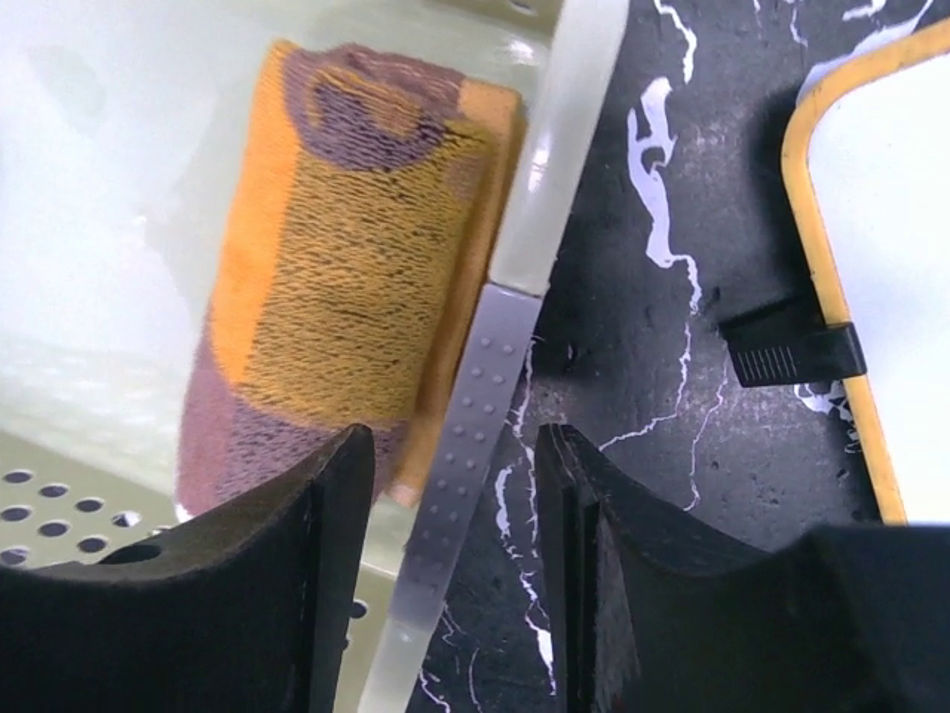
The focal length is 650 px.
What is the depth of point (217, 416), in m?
0.165
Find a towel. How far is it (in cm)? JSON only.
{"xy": [368, 152], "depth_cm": 14.1}
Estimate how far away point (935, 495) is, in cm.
16.2
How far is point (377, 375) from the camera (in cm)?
16.2
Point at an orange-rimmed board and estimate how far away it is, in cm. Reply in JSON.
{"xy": [935, 268], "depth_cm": 14.1}
